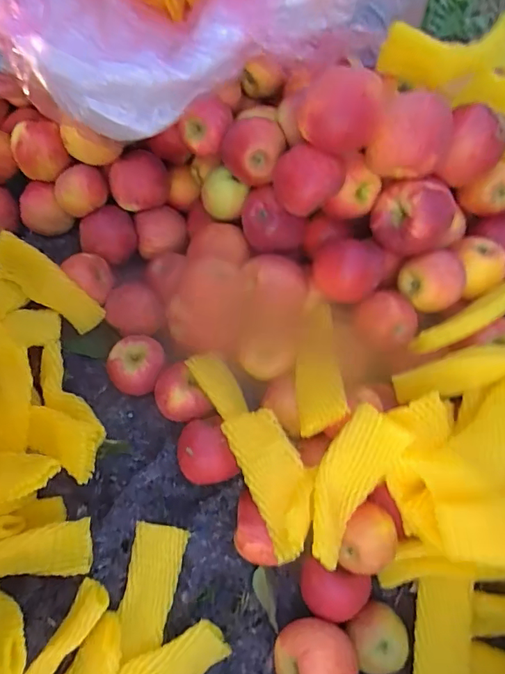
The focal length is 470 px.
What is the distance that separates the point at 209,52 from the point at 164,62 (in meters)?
0.052

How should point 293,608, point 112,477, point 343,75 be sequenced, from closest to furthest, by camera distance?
point 343,75 → point 293,608 → point 112,477

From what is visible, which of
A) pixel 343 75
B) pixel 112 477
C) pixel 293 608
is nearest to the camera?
pixel 343 75

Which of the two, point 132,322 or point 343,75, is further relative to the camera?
point 132,322

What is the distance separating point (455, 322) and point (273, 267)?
21.8 centimetres

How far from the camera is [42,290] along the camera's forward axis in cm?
59.7

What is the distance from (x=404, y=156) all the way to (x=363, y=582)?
447mm

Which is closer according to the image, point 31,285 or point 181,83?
point 181,83

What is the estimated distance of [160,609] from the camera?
49.4cm

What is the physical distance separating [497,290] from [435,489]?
0.263 m

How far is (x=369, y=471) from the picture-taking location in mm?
460

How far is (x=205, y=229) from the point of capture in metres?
0.612

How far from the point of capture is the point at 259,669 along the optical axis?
19.81 inches

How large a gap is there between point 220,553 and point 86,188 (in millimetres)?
489

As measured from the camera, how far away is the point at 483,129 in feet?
1.704

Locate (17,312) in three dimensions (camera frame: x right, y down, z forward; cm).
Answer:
(-30.3, -3.2, 60.6)

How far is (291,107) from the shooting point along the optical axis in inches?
21.88

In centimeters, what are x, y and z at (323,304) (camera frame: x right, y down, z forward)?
(8.9, -4.0, 58.5)

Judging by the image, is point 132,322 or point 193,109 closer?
point 193,109

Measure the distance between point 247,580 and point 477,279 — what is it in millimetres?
452

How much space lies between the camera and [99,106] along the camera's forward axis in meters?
0.531

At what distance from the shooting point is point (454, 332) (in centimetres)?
52.4

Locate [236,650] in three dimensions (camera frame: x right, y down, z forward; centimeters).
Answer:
(-1.7, 34.2, 51.2)
